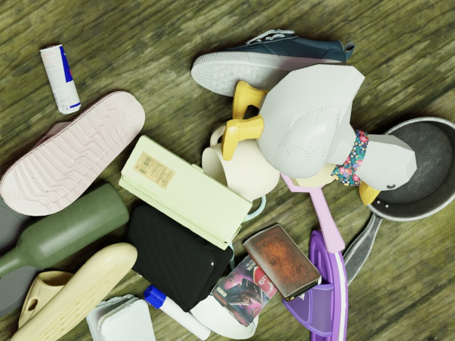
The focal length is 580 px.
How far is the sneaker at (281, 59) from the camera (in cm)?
85.3
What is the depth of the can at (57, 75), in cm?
82.9
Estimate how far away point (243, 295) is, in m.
0.905
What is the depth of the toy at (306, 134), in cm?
79.2
